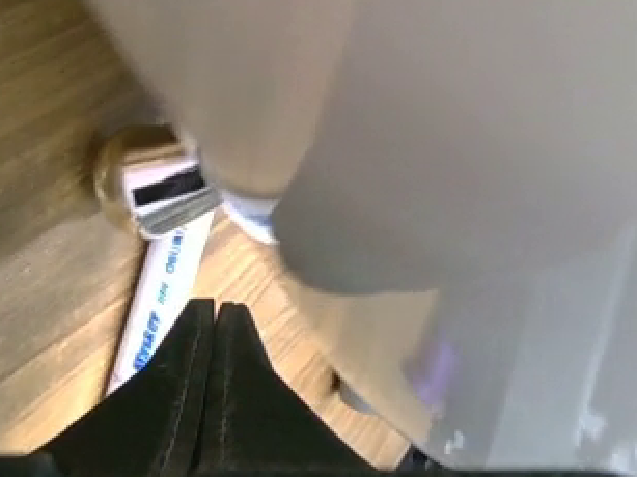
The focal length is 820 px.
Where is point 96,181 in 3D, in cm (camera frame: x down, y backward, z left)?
(-1.3, -18.3, 5.1)

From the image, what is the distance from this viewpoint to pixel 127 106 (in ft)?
0.618

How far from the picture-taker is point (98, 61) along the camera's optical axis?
6.93 inches

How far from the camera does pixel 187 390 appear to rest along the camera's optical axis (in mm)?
99

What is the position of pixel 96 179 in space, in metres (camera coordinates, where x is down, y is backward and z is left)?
(-0.014, -0.183, 0.051)

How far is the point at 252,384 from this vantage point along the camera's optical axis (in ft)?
0.330

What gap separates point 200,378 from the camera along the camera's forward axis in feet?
0.341

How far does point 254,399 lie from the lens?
9.6 cm

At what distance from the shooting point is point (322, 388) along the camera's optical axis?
0.340 metres

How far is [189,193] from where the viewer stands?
0.629ft

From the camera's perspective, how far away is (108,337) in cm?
20.2
